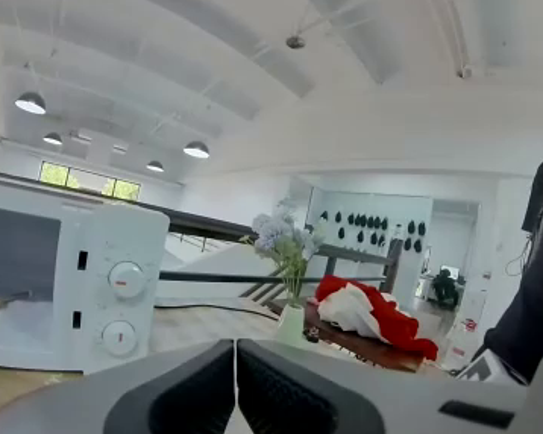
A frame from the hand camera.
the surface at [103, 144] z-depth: 486.6 cm
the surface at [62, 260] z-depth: 19.5 cm
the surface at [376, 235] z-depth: 460.5 cm
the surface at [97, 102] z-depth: 388.9 cm
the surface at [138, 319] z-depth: 23.3 cm
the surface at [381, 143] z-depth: 307.5 cm
